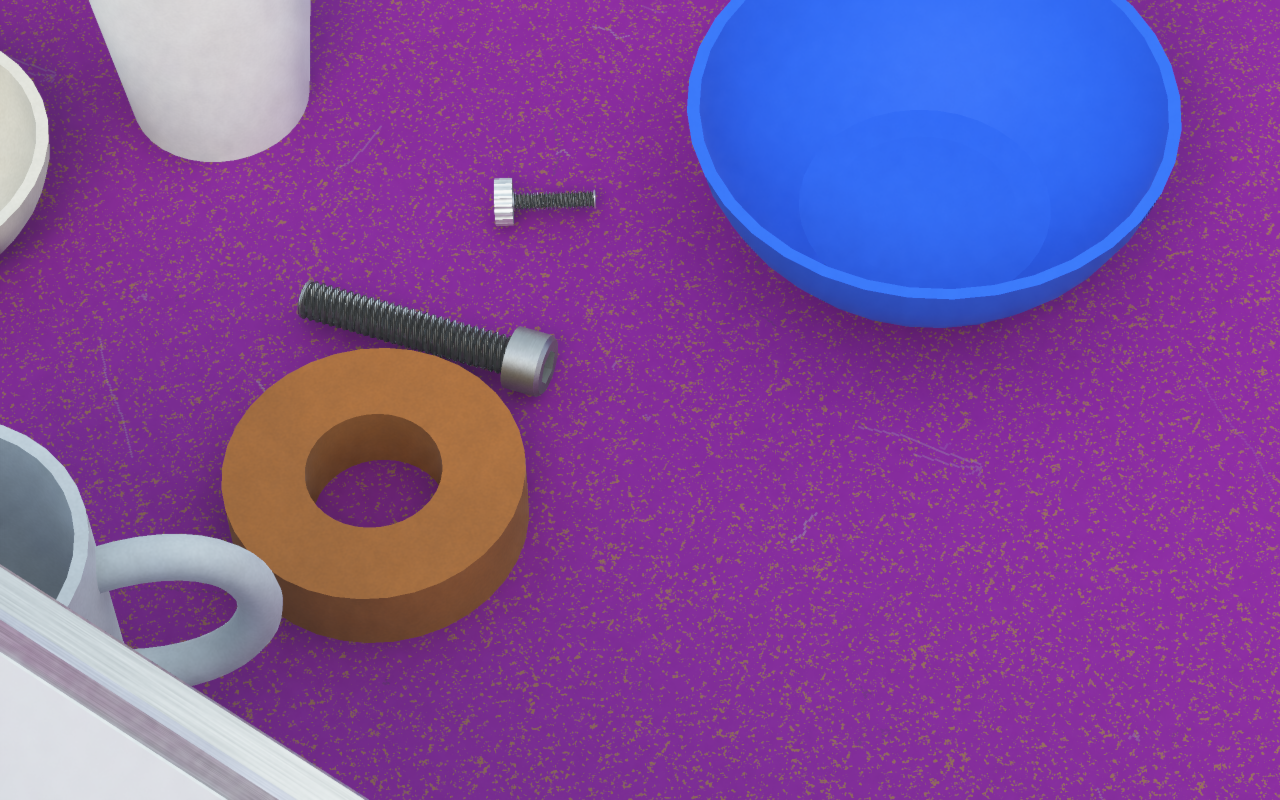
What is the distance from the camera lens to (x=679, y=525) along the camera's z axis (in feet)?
2.456

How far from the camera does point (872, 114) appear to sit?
32.09 inches

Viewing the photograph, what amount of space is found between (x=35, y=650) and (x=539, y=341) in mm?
302

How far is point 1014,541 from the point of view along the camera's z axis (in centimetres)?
74.4

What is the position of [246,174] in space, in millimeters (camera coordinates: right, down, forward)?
(-101, -58, 814)

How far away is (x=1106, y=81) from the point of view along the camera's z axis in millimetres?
793

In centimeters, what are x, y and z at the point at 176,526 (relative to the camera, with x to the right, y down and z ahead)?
(-11.0, 3.0, 75.1)

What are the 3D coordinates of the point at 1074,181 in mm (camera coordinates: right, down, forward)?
(109, -55, 795)

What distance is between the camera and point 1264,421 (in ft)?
2.504

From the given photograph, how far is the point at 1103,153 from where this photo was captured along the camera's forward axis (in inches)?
31.14

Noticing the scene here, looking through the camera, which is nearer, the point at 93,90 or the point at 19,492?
the point at 19,492

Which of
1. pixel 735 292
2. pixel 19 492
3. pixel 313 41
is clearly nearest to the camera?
pixel 19 492

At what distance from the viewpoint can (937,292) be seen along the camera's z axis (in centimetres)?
73.3

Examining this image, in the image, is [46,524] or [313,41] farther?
[313,41]

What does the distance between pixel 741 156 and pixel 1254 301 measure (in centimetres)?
13.2

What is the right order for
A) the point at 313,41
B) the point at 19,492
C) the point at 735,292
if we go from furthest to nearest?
the point at 313,41, the point at 735,292, the point at 19,492

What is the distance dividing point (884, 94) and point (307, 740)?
230 mm

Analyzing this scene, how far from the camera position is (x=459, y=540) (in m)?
0.724

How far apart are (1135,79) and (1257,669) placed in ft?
0.505

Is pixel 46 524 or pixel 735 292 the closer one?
pixel 46 524

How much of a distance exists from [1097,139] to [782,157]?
0.259 feet

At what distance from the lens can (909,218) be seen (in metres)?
0.796

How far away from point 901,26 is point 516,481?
16.9 cm
